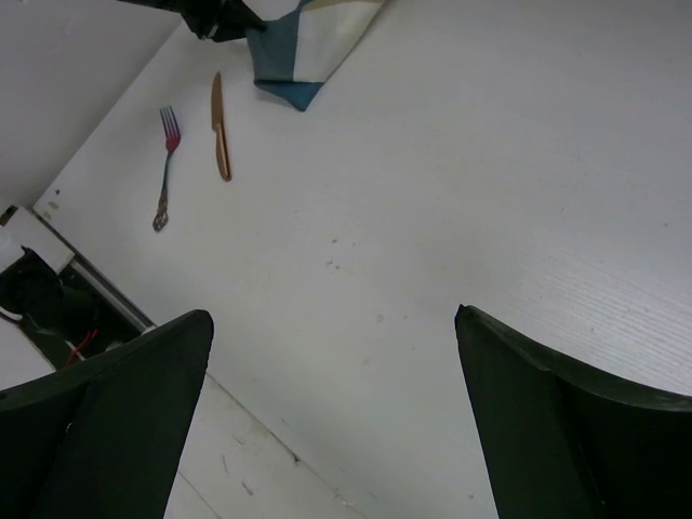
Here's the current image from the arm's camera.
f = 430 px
The surface at (644, 95) vs the surface at (110, 202), which is nearer the lens?
Answer:
the surface at (644, 95)
I'd like the distance from the camera to the surface at (171, 87). Report lengths in m.
Answer:
0.698 metres
Estimate depth: the surface at (582, 359). Report lengths in m.
Answer:
0.366 metres
depth of the surface at (473, 64)
Report lengths in m.
Answer:
0.509 metres
Report the depth value at the surface at (270, 331). Report lengths in m.
Answer:
0.480 metres
Compute the depth of the surface at (71, 262) in camera coordinates. Report lengths in m.
Answer:
0.632 metres
The surface at (473, 64) is how far from the surface at (270, 331) in m?
Answer:
0.395 metres
